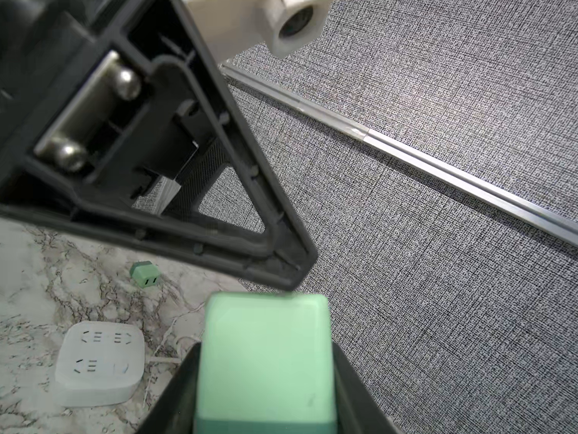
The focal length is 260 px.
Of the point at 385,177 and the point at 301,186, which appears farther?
the point at 301,186

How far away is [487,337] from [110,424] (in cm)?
60.7

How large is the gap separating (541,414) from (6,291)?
2.865 feet

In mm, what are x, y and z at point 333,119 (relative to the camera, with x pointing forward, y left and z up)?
(622, -102, 218)

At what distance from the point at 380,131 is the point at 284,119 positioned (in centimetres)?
25.1

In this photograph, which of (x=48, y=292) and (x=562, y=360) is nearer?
(x=48, y=292)

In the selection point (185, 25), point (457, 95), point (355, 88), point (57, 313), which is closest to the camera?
point (185, 25)

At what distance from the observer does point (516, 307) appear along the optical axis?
19.06 inches

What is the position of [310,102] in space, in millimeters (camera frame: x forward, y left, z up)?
(658, -51, 272)

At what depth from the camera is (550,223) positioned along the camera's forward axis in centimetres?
45.0

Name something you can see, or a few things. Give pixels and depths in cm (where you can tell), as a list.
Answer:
- small green plug (145, 274)
- white square socket cube (99, 367): 31.1 cm

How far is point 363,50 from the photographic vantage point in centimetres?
62.1

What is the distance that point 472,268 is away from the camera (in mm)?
511

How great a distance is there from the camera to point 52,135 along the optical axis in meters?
0.059

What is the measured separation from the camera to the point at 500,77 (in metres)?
0.511

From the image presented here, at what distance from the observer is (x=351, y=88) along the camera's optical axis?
0.631 meters

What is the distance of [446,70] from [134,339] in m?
0.732

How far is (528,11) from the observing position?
0.492 metres
